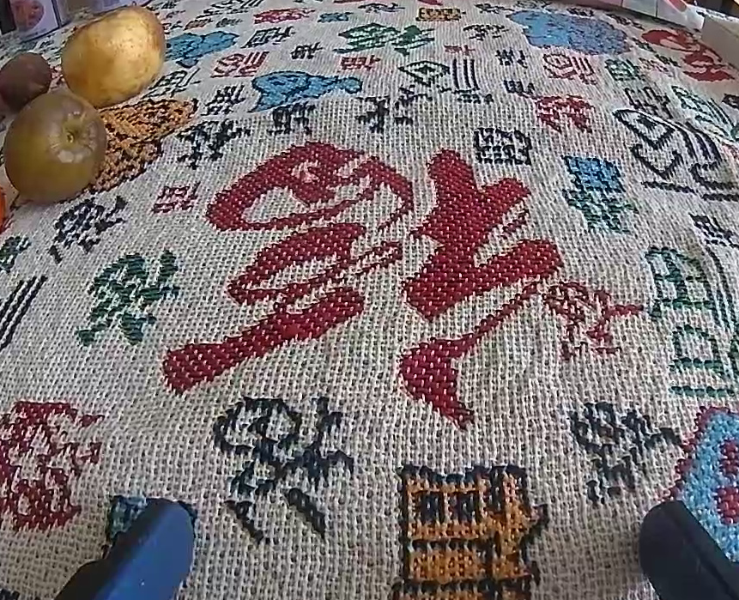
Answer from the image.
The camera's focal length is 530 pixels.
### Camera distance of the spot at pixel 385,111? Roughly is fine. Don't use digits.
Twenty-one centimetres.

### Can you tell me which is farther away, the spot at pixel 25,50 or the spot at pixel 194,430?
The spot at pixel 25,50.

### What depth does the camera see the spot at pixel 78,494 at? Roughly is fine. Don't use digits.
Eleven centimetres.

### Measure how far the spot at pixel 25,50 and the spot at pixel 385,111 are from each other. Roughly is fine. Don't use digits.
Forty-six centimetres.

